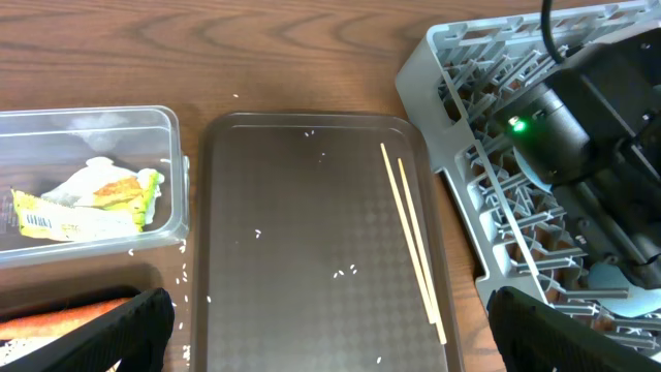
Question: I'm the arm. In my wrist camera, how far is the carrot above or below where I'm pointing?
A. 188 mm up
B. 188 mm down
Answer: B. 188 mm down

Question: The black tray @ [294, 185]: nearer than 500 mm to the end effector's fingertips?
A. No
B. Yes
Answer: B. Yes

Question: With 60 mm more along my pointing direction, would I still be short of the carrot?
A. Yes
B. No
Answer: A. Yes

